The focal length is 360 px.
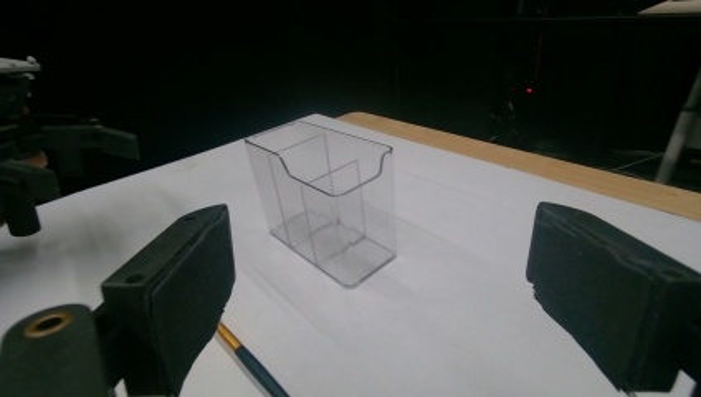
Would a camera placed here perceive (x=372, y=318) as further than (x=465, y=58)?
No

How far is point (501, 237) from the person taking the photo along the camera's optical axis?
32.6 centimetres

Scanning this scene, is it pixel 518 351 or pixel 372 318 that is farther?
pixel 372 318

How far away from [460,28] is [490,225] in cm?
108.6

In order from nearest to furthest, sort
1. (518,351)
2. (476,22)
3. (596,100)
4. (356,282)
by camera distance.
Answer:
(518,351)
(356,282)
(476,22)
(596,100)

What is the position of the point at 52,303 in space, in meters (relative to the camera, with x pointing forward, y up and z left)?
(0.310, -0.091, 0.259)

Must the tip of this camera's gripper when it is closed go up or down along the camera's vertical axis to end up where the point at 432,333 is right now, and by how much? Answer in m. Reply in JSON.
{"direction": "down", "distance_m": 0.086}

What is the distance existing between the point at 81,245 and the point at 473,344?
15.82 inches

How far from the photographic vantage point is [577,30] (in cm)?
95.3

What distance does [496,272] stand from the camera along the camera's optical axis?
28.9cm

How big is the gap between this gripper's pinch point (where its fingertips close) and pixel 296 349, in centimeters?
17.1

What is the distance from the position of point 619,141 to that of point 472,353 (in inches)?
83.22

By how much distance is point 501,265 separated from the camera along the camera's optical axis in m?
0.294

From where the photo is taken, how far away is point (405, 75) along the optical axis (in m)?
1.606

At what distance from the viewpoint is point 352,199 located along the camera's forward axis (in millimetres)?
252

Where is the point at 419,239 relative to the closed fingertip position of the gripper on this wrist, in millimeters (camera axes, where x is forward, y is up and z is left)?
(223, -31, -56)

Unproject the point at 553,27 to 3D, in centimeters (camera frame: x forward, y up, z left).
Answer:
(98.9, 47.5, -56.4)

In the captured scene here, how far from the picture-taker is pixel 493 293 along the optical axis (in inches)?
10.64

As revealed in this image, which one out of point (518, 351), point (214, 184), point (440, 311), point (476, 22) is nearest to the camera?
point (518, 351)

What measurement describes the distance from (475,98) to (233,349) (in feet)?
5.352

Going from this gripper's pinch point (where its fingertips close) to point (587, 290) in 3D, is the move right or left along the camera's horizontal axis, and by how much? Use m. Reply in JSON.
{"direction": "right", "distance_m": 0.038}

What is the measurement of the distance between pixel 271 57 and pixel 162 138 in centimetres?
41.9

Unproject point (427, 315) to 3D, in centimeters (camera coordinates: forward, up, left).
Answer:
(26.0, -8.4, -5.6)

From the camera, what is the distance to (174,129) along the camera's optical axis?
99.6 cm

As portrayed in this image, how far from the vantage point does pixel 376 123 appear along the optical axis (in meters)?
0.684

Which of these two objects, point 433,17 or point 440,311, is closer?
point 440,311

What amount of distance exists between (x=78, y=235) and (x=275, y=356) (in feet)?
1.011
